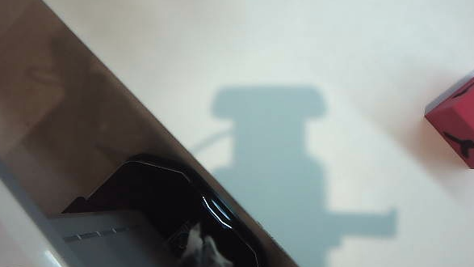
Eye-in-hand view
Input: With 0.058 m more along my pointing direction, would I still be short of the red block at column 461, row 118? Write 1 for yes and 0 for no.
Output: 1
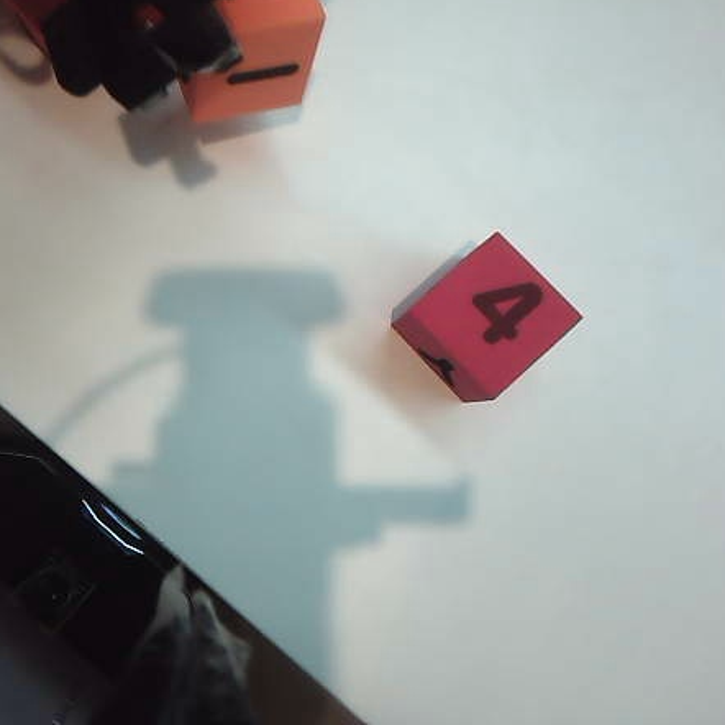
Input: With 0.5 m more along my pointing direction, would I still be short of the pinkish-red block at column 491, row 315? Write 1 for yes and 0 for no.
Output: 0
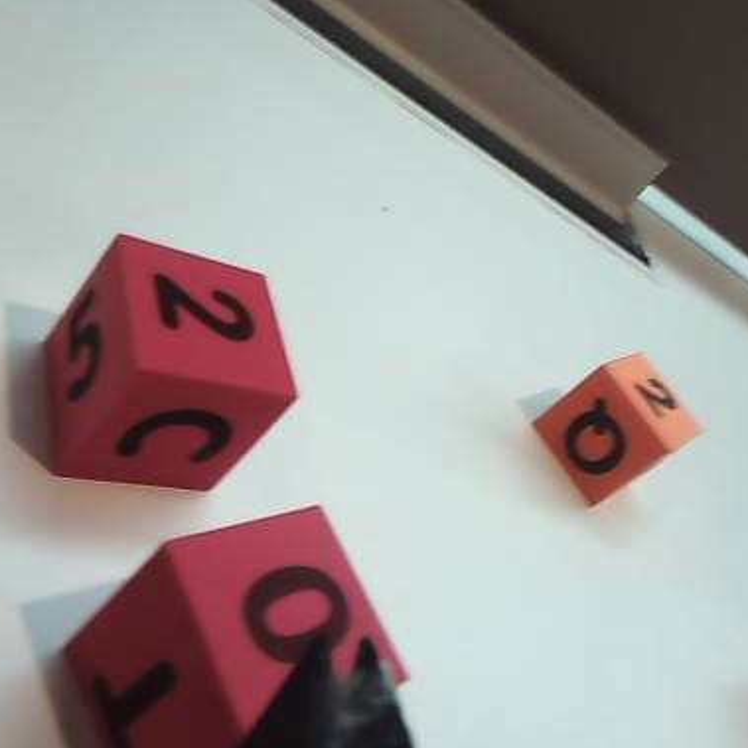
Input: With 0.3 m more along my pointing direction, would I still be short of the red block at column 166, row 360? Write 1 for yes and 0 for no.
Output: 0
